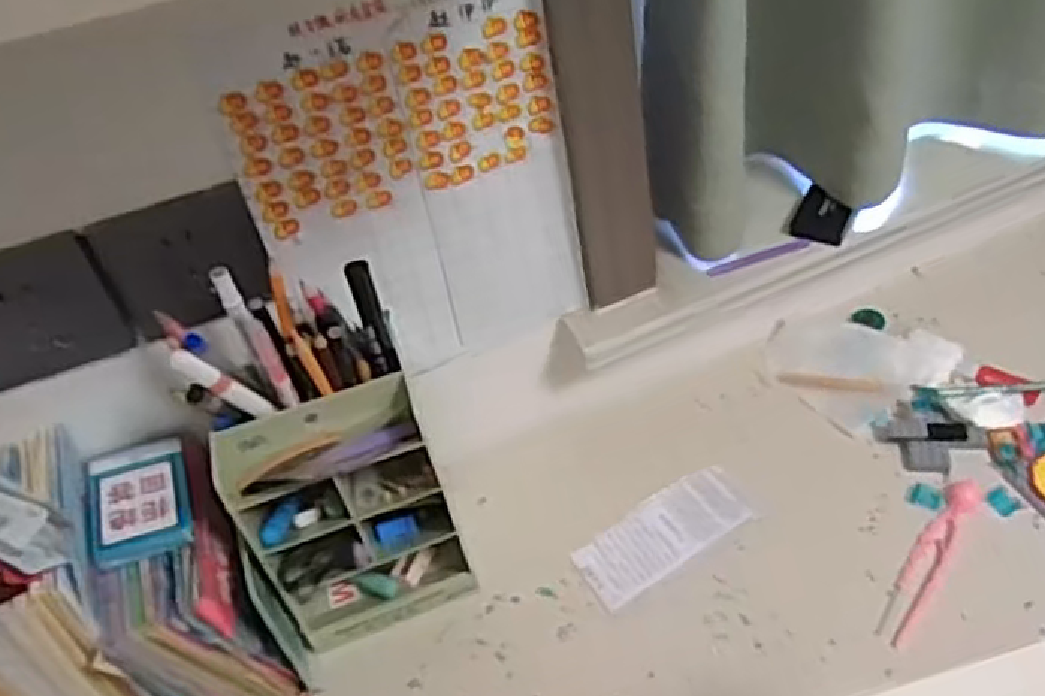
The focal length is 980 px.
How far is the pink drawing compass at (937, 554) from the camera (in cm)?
72.1
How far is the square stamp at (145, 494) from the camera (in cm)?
62.6
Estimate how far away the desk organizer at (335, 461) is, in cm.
66.0
